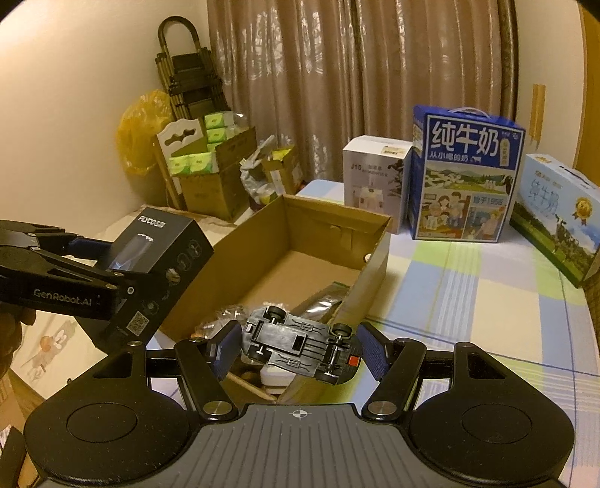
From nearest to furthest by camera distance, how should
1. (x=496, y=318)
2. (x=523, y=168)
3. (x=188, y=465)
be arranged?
(x=188, y=465)
(x=496, y=318)
(x=523, y=168)

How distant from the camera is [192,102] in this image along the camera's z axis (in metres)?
1.553

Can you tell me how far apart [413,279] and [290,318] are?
16.22 inches

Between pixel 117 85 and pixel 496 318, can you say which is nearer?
pixel 496 318

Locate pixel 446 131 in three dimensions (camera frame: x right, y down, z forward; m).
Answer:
(0.266, -0.233, 0.421)

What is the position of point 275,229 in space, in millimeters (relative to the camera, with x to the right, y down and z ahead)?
(-47, -56, 521)

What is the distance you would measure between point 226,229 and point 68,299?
1.130m

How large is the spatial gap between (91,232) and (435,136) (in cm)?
168.5

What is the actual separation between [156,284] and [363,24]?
61.00 inches

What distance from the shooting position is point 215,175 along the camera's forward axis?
45.79 inches

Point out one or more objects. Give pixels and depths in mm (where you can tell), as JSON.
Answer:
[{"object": "silver pouch", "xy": [323, 297], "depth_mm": 408}, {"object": "cardboard box", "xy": [300, 240], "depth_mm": 557}, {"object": "toy car", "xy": [296, 344], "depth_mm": 131}, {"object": "shaver box", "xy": [158, 263], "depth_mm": 190}, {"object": "crinkled clear wrapper", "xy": [225, 315]}]

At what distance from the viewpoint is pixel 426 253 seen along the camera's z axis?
54.4cm

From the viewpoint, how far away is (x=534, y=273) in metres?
0.449

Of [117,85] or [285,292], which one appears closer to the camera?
[285,292]

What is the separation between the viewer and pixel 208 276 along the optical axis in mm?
401

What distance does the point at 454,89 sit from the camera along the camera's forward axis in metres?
1.066

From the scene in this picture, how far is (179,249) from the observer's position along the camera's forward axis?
0.206m

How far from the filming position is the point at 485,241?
545 millimetres
